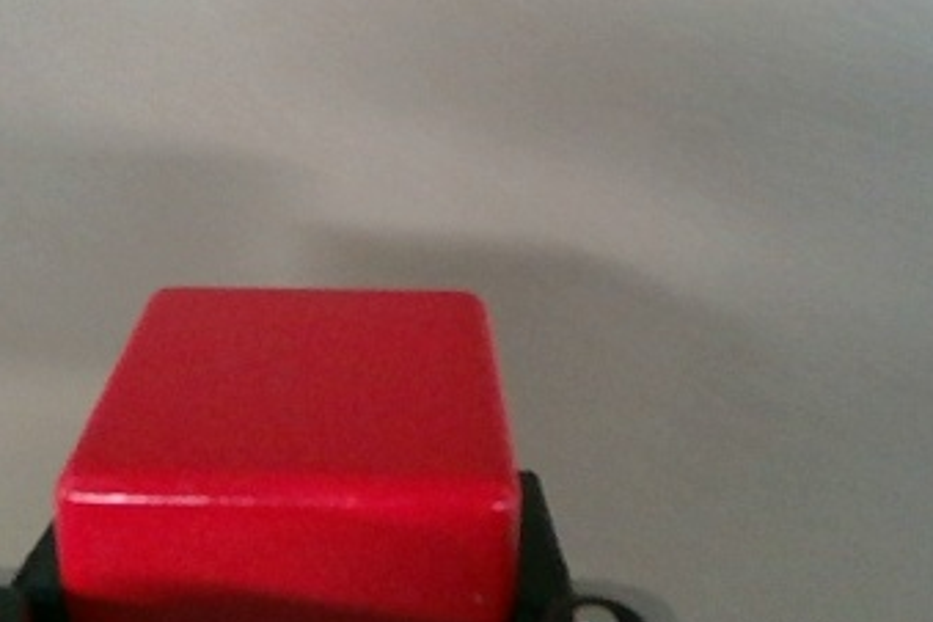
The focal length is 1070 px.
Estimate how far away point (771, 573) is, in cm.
23.2
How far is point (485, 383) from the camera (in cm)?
13.3
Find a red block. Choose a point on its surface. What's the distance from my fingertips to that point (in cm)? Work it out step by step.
Where the fingertips would meet: at (310, 569), depth ≈ 16.4 cm
Red block: at (293, 499), depth ≈ 11.2 cm
Forward = object depth - fingertip depth = 11.2 - 16.4 = -5.2 cm
Right of the fingertips ≈ 0.2 cm
Down from the fingertips ≈ -2.7 cm
Straight-line distance = sqrt(forward^2 + right^2 + down^2) = sqrt((-5.2)^2 + 0.2^2 + (-2.7)^2) = 5.9 cm
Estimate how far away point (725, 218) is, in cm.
21.0
